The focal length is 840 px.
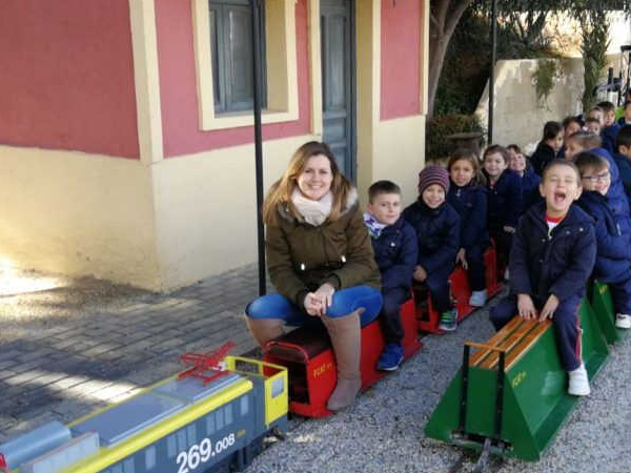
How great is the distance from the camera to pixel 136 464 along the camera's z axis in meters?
4.09

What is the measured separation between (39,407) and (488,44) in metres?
14.2

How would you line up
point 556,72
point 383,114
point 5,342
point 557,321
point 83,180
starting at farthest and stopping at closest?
1. point 556,72
2. point 383,114
3. point 83,180
4. point 5,342
5. point 557,321

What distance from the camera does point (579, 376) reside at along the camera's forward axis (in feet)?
18.4

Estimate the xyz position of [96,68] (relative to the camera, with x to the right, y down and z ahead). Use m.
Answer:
(-2.06, -1.58, 8.14)

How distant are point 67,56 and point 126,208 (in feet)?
5.18

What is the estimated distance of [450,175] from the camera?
7542 millimetres

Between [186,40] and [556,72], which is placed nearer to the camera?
[186,40]

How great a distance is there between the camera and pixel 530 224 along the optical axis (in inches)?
228

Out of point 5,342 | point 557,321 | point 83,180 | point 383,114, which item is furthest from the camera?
point 383,114

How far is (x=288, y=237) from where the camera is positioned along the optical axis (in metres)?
5.70

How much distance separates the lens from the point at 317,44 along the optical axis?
32.2ft

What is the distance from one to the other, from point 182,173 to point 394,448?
13.2 feet

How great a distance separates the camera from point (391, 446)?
17.1ft

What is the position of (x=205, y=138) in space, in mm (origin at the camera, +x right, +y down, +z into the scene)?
(-1092, -982, 8566)

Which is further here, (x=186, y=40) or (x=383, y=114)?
(x=383, y=114)

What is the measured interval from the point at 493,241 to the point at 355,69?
3783mm

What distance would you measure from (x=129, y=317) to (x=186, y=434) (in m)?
3.31

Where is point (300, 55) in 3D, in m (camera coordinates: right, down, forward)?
(-0.17, -2.06, 9.67)

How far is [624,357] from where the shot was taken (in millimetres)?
6549

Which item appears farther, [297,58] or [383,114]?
[383,114]

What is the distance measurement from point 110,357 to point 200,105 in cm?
289

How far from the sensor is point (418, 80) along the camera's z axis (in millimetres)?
12140
